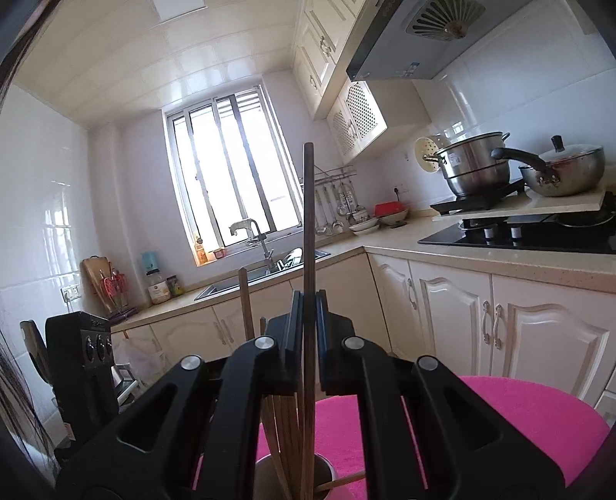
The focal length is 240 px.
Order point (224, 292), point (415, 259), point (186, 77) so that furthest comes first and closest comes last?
point (186, 77) > point (224, 292) > point (415, 259)

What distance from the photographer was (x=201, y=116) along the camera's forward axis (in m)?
1.667

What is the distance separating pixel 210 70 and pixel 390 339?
218.1 centimetres

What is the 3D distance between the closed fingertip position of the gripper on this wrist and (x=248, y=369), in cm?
6.8

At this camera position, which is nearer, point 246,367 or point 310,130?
point 246,367

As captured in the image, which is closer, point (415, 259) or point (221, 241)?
point (415, 259)

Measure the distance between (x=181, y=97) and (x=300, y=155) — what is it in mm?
1117

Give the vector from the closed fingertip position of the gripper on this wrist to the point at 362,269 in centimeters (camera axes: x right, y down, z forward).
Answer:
(27.5, 13.1, 105.4)

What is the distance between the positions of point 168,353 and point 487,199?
1.561 m

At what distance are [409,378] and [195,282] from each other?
5.662ft

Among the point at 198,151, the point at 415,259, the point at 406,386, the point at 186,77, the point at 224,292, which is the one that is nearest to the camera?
the point at 406,386

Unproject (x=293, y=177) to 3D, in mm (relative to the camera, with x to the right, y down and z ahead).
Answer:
(-113, -441, 1712)

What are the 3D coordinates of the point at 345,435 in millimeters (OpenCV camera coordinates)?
(50, 271, 234)

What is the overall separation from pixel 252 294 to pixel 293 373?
1077 millimetres

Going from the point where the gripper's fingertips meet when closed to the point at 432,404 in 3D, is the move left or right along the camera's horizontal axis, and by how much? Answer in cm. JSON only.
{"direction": "right", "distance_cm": 3.4}

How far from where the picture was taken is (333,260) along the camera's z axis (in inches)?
45.62

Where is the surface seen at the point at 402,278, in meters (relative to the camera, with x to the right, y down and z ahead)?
(0.382, 0.169, 0.899)

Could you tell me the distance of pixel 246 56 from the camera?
4.308ft

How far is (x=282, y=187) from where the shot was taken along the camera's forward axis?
178.5 centimetres

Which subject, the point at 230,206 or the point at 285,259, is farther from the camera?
the point at 230,206

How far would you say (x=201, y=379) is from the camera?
0.060 metres

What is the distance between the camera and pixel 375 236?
1.324 metres

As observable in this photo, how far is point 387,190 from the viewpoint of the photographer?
1752 mm

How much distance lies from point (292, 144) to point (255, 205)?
544mm

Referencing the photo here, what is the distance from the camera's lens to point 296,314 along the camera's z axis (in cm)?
10.0

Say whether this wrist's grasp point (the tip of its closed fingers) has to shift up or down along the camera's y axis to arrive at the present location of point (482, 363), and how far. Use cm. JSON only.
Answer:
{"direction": "down", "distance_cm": 34.3}

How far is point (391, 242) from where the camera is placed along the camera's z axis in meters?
1.012
